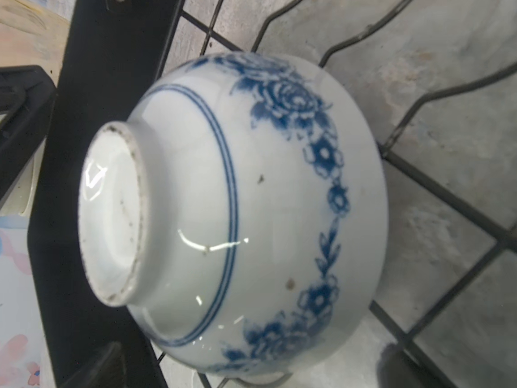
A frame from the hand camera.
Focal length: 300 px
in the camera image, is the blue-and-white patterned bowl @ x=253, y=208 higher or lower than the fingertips Higher.
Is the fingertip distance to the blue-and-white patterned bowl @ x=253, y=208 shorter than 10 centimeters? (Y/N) Y.
